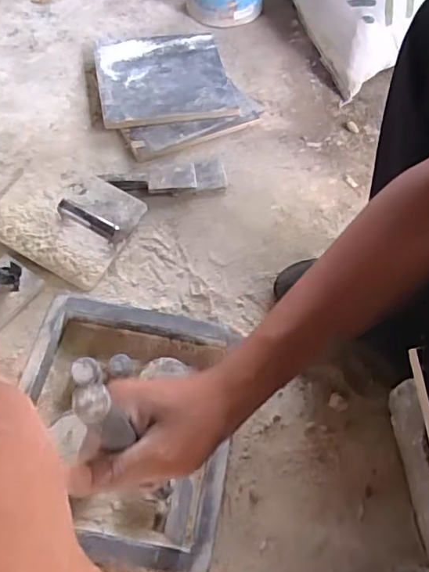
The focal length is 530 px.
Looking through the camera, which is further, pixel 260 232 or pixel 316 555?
pixel 260 232

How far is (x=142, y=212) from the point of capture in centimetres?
85.1

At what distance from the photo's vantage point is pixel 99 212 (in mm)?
831

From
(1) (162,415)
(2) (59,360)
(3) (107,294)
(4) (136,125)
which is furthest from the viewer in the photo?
(4) (136,125)

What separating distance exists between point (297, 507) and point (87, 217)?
1.539 feet

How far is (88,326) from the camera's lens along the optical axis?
0.669 m

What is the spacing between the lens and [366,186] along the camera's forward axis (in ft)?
2.952

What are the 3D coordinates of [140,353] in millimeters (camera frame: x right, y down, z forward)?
(-90, 75, 672)

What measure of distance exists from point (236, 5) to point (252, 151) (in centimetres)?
37.2

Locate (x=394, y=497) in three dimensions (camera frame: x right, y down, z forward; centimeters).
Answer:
(22.0, 24.9, 68.8)

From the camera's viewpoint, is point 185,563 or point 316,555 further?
point 316,555

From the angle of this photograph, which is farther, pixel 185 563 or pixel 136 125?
pixel 136 125

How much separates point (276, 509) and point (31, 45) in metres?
0.934

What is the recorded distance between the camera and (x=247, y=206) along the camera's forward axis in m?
0.871

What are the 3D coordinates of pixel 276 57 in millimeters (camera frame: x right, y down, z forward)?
(129, -480, 1038)

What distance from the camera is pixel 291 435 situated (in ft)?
2.333

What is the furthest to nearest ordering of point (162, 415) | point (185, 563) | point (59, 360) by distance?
1. point (59, 360)
2. point (185, 563)
3. point (162, 415)

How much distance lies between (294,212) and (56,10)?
0.700 meters

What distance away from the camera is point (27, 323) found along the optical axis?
2.555 feet

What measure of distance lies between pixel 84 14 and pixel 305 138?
0.555 metres

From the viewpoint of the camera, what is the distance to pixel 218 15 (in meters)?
1.057

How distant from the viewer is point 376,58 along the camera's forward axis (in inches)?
37.89

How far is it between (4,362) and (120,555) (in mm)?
319
